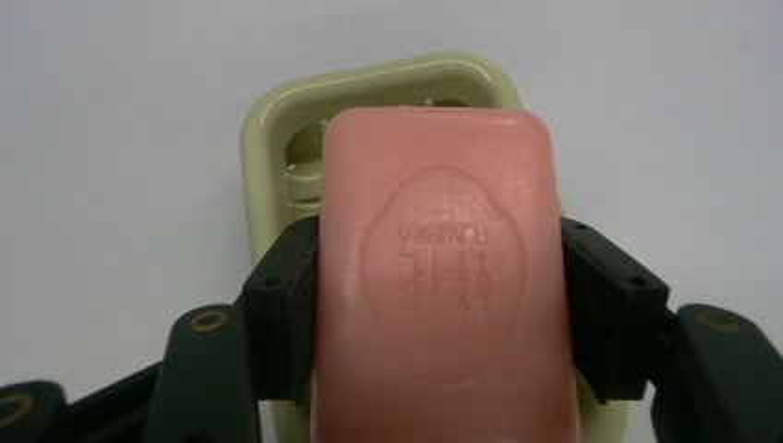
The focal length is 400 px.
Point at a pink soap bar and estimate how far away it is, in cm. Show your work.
Pixel: (444, 366)
Edge pixels: (320, 275), (562, 275)
Apparent span = 562 − 320 = 242 px
Physical span ≈ 4.9 cm
Depth = focal length × physical span / apparent span = 400 × 4.9 / 242 = 8.1 cm
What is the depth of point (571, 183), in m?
0.147
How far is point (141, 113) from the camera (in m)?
0.157
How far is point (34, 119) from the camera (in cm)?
15.6
